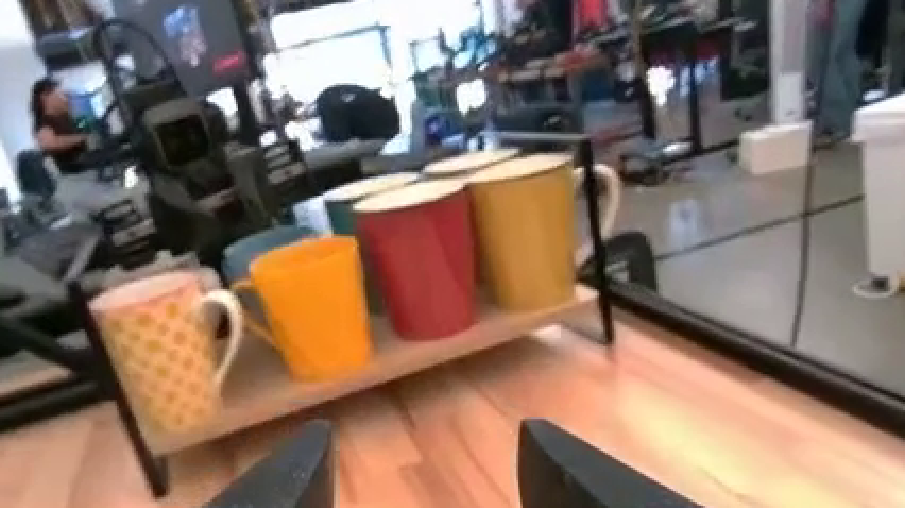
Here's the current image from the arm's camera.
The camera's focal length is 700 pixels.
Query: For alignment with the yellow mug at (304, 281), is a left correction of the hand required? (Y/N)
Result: Y
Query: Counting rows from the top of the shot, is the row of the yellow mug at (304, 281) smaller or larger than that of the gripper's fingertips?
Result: The row number is smaller for the yellow mug at (304, 281).
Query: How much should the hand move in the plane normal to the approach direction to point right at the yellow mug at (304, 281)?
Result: You'd move 6.0 cm to the left and 9.6 cm down.
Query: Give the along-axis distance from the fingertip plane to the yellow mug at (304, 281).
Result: Something like 40.5 cm.
